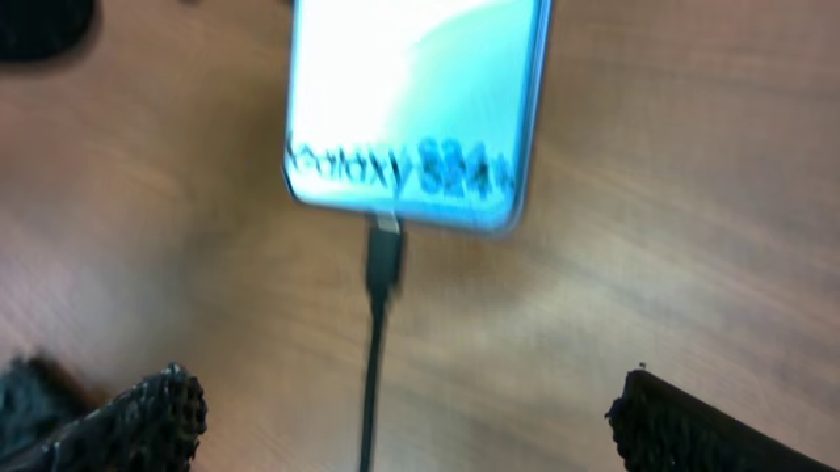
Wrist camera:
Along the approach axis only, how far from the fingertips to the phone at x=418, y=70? approx. 42 millimeters
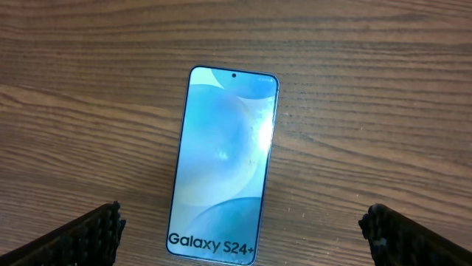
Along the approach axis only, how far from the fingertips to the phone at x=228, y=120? approx. 109 millimeters
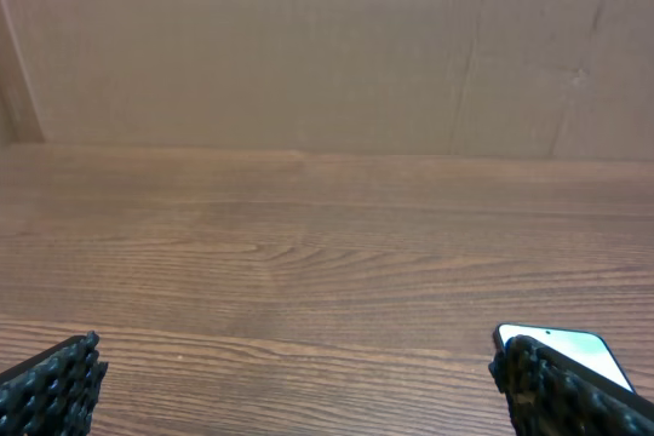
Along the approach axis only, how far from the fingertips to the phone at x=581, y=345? approx. 145 millimeters
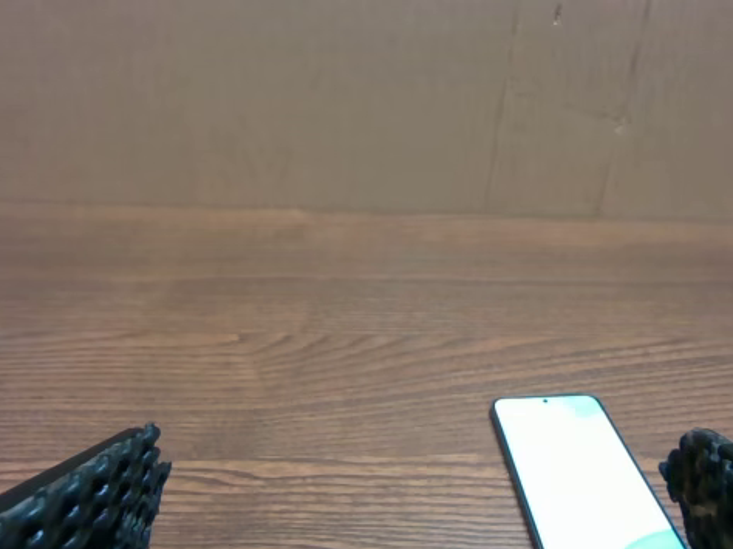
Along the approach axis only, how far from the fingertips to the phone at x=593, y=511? approx. 115 millimeters
